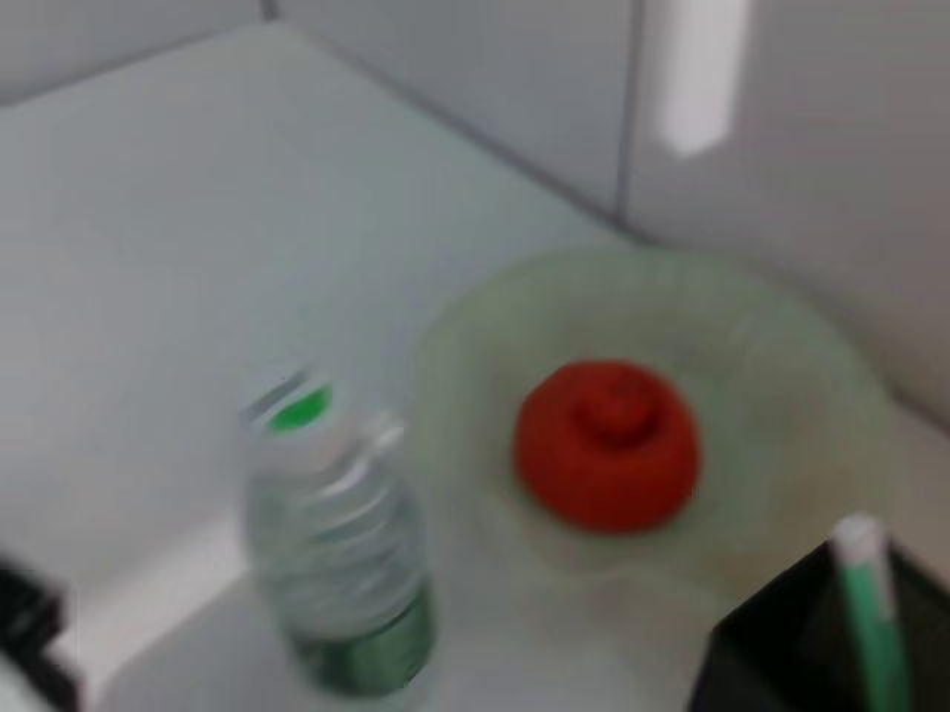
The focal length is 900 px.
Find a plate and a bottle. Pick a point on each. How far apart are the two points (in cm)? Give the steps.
Plate: pixel (802, 347), depth ≈ 44.4 cm
Bottle: pixel (345, 571), depth ≈ 28.2 cm
Offset across the image ≈ 21.2 cm
Depth offset = 44.4 − 28.2 = 16.2 cm
Distance = √(offset across the image² + depth offset²) = √(21.2² + 16.2²) = 26.7 cm
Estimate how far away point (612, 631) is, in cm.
39.0
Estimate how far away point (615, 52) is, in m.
0.512
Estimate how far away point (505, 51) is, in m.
0.585
